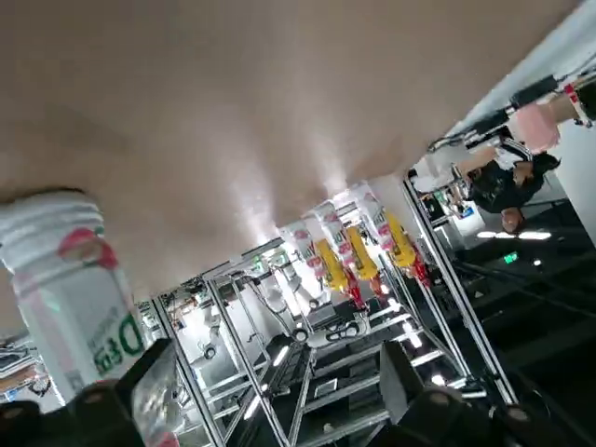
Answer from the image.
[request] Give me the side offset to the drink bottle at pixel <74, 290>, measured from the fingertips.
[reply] Should be 13.5 centimetres to the left.
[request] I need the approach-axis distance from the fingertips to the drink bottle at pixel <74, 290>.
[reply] Still 6.9 centimetres.
